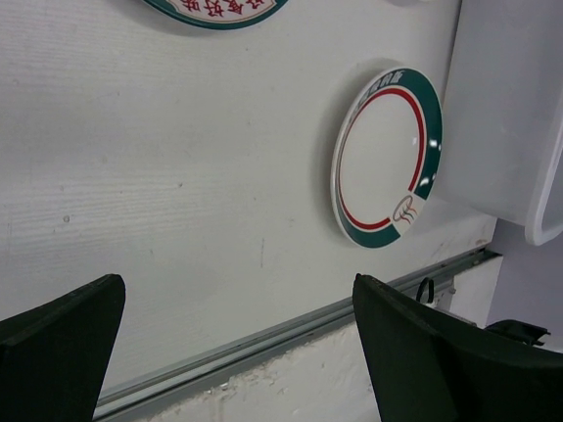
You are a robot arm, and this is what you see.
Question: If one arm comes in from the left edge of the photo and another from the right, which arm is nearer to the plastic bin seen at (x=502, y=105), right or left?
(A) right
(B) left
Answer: A

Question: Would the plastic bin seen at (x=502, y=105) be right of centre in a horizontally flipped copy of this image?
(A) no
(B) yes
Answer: A

